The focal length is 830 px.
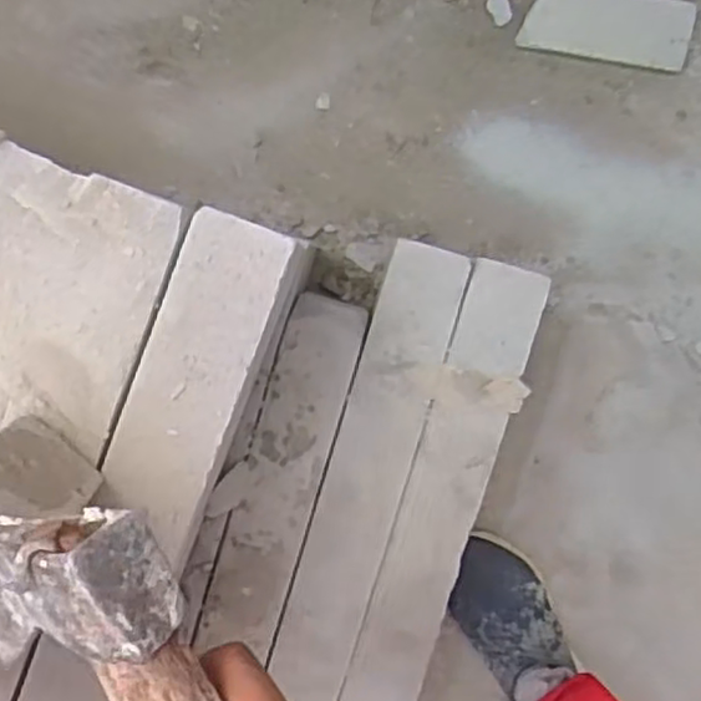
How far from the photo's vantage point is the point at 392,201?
964 mm

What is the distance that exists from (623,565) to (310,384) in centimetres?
47.9

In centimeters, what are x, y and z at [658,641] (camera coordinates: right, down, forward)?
(37.2, 35.2, 100.9)

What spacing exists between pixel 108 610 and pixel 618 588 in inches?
34.48

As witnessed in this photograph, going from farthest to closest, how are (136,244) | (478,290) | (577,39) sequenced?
(577,39) → (478,290) → (136,244)

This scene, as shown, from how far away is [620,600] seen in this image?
1003 mm

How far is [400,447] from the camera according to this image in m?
0.796

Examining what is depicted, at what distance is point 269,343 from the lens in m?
0.789

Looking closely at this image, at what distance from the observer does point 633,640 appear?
100.6 cm

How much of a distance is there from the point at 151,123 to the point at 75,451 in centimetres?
50.2

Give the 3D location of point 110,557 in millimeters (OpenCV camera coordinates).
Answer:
(-73, 63, 251)

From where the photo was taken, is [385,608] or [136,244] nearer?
[136,244]

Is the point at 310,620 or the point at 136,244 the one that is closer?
the point at 136,244

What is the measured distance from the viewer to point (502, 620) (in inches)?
37.09

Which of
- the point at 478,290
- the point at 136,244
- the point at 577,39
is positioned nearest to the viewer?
the point at 136,244

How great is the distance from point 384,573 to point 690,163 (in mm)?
577

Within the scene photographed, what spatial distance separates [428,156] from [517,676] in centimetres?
59.2

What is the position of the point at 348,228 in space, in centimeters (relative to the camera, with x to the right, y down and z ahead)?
(-0.3, -14.1, 96.3)

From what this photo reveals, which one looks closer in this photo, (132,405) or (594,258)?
(132,405)

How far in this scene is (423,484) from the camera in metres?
0.798

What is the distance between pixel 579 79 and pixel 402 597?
59.9 cm

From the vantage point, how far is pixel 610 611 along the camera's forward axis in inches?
39.45

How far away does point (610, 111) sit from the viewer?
94.8 centimetres
